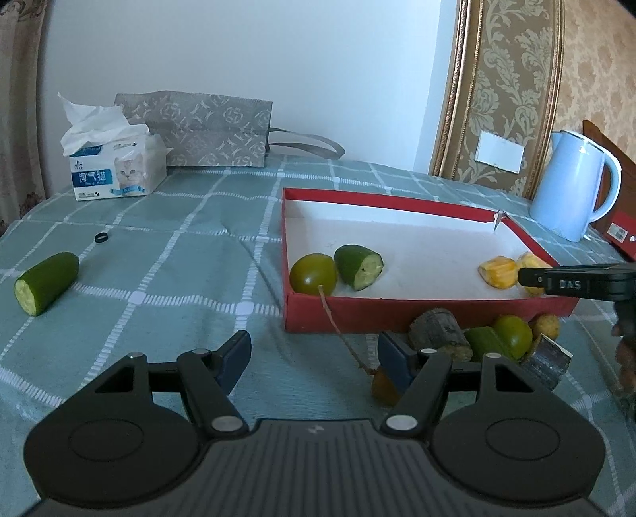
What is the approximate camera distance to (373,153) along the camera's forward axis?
77.4 cm

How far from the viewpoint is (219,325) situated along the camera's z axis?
0.19 m

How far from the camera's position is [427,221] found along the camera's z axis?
36.5cm

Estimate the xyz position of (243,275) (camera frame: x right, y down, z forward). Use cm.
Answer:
(-6.0, 0.9, 24.0)

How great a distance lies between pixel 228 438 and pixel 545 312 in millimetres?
296

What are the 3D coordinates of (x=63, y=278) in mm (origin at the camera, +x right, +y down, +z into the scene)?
(-206, 11, 178)

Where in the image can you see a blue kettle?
(572,187)

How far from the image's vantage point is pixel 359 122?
72.7 cm

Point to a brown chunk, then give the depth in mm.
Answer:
(437, 332), 169 mm

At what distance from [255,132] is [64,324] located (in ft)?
1.35

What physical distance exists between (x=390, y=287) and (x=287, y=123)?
2.053 feet

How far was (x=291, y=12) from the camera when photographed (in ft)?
1.81

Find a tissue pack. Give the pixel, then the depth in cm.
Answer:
(115, 167), 31.5 cm

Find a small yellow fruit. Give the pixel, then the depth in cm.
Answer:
(547,326), 19.6 cm

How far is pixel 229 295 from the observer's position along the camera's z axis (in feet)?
0.71

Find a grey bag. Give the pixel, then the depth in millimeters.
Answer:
(207, 131), 439 millimeters

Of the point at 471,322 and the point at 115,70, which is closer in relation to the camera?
the point at 471,322

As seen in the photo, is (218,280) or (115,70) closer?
(218,280)

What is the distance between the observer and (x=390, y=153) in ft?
2.54

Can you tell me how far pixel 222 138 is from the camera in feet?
1.47

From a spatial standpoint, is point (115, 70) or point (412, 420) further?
point (115, 70)

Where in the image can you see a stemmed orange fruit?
[384,386]

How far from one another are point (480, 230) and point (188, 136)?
483 millimetres
